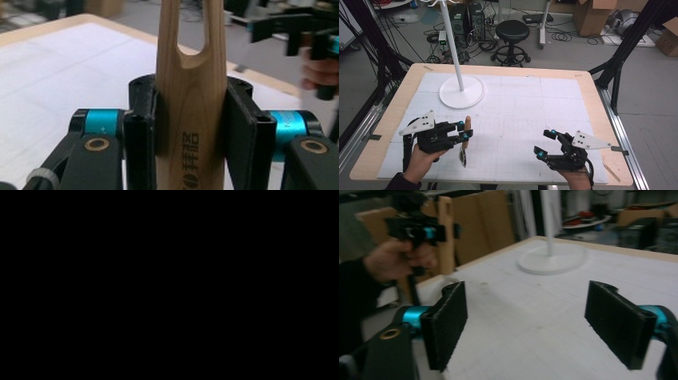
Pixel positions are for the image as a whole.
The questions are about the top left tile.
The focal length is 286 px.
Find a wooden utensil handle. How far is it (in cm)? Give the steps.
Position in the image: (188, 92)
Edges: (158, 102), (223, 102)
Span in the image = 223 - 158 = 65 px
Real span: about 1.9 cm
Depth = focal length * real span / span in the image = 286 * 1.9 / 65 = 8.4 cm
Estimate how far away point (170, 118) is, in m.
0.08
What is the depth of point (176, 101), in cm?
7.9
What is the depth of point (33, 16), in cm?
239.7
